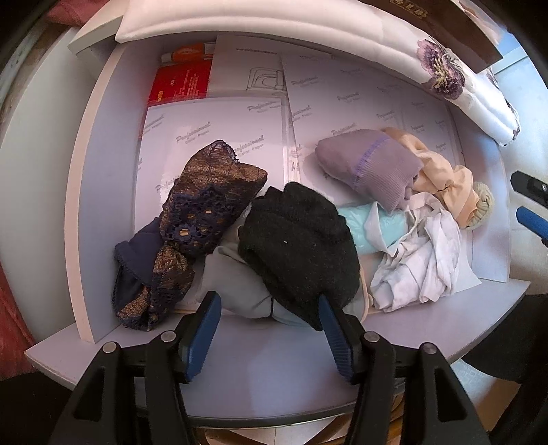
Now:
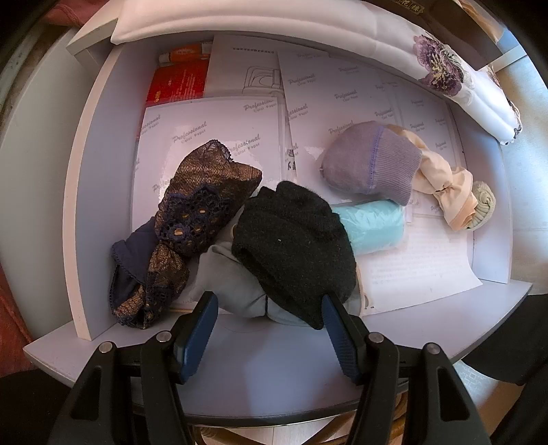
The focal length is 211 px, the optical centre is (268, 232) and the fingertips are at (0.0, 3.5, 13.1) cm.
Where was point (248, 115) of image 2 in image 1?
[252, 116]
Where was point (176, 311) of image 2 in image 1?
[181, 312]
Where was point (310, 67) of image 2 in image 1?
[313, 69]
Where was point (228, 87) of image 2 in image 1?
[232, 88]
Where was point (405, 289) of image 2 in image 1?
[407, 288]
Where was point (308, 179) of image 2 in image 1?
[312, 180]
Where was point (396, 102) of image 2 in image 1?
[397, 104]
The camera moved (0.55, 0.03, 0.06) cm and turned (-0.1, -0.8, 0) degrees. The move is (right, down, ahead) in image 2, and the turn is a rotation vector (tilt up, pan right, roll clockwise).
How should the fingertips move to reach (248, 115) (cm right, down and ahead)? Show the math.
Same point in image 1: (252, 116)
Lens distortion: too large to triangulate
Depth by eye: about 16.1 cm
Right of the camera: about -1.7 cm
Down from the camera: about -10.1 cm
From the fingertips = (right, down, depth) - fingertips = (-1.7, -10.1, 16.1) - (0.0, 3.5, 13.1) = (-1.7, -13.6, 3.0) cm
If I closed now, would that point be between the fingertips? no
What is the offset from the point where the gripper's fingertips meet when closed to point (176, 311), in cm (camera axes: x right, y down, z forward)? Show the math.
Same point in image 1: (181, 312)
Lens distortion: too large to triangulate
Depth by eye: about 14.6 cm
Right of the camera: about -7.2 cm
Down from the camera: about 6.2 cm
From the fingertips = (right, down, depth) - fingertips = (-7.2, 6.2, 14.6) - (0.0, 3.5, 13.1) = (-7.2, 2.7, 1.5) cm
If I closed now, would that point be between the fingertips? no
